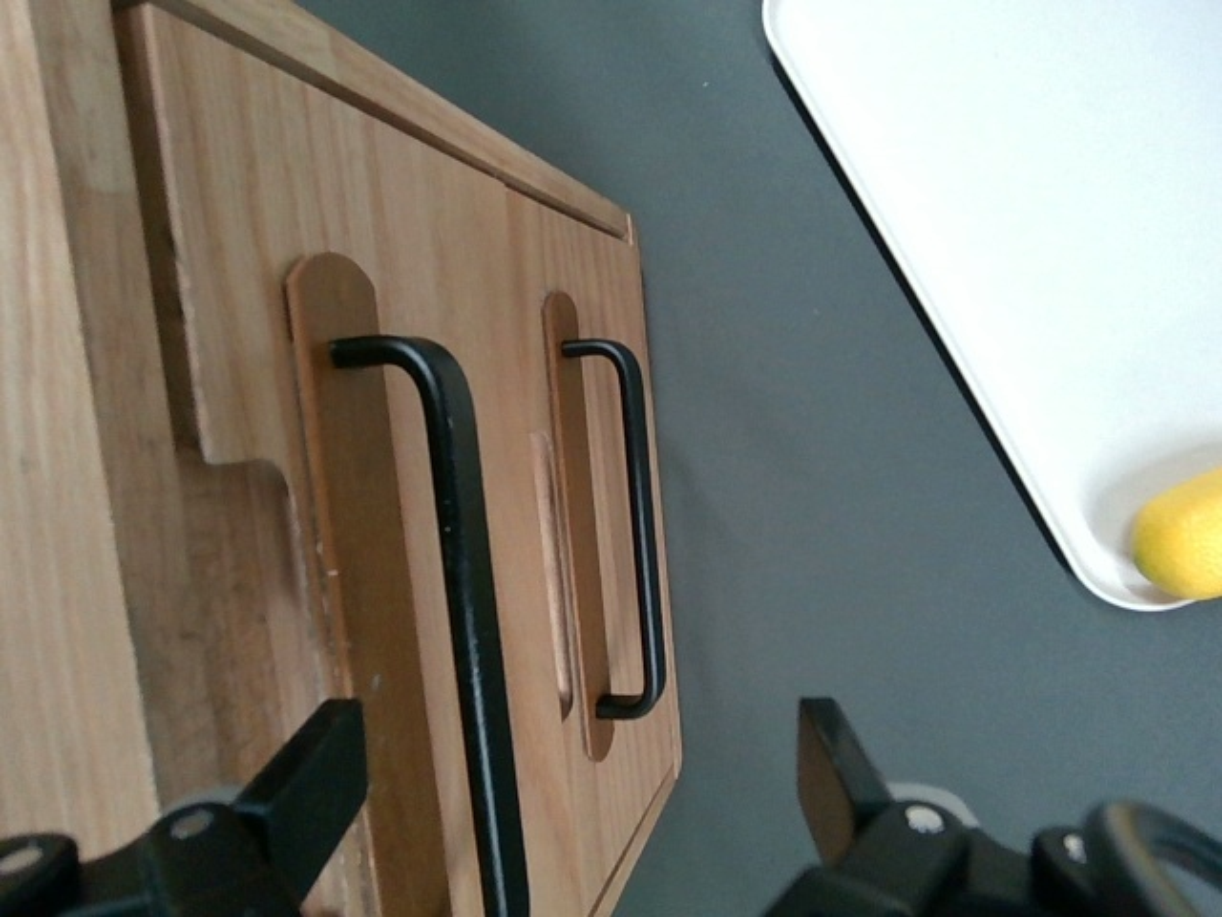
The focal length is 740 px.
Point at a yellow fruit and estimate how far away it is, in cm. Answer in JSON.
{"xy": [1184, 533], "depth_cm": 32.1}
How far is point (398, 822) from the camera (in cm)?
18.6
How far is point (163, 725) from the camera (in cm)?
13.5
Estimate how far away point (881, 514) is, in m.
0.406
